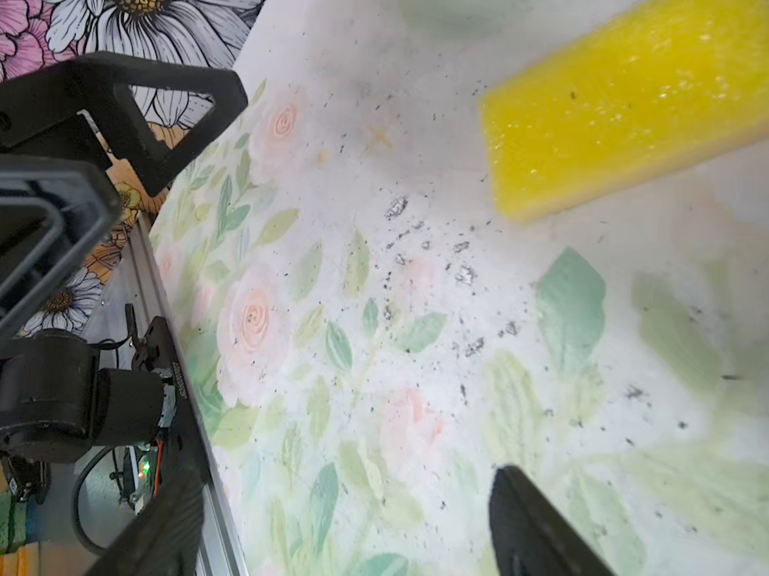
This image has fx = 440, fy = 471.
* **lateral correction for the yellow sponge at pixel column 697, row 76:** right
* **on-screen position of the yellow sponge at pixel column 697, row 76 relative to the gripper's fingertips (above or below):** above
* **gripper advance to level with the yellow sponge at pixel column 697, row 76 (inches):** 5
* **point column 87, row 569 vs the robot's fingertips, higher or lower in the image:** lower
